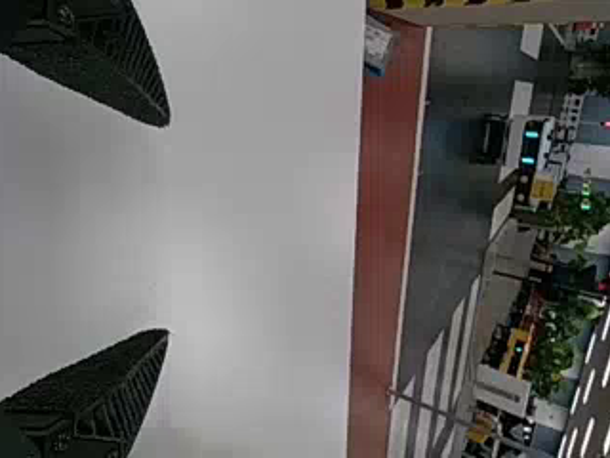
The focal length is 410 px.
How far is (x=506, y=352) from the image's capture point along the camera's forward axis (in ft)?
24.16

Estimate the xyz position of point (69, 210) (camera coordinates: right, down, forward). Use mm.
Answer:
(-121, -9, 221)

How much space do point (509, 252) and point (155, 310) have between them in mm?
8152

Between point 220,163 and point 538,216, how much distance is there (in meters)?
8.50

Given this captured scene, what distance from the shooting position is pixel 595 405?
25.481ft

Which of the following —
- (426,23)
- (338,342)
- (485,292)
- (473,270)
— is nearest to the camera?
(338,342)

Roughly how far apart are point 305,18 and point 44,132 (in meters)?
0.23

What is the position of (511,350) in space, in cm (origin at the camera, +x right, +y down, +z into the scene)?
(388.1, 227.5, 748.1)

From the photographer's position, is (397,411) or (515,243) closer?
(397,411)

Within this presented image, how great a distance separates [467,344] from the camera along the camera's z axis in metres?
5.84

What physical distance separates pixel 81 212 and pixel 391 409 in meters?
3.73

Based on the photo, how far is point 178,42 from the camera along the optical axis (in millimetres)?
251

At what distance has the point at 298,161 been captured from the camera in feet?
1.23

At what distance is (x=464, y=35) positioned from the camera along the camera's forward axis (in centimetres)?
325.3

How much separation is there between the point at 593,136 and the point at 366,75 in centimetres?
1251.9

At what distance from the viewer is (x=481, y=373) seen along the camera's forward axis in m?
6.71

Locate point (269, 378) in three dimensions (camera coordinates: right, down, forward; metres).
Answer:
(-0.034, 0.148, 0.411)

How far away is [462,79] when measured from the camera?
11.255 feet

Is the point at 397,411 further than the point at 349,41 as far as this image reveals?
Yes

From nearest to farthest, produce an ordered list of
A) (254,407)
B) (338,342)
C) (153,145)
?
(153,145) < (254,407) < (338,342)

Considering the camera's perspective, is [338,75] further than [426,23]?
No

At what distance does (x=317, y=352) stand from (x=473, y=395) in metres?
7.33

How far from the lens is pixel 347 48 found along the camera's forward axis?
403 mm
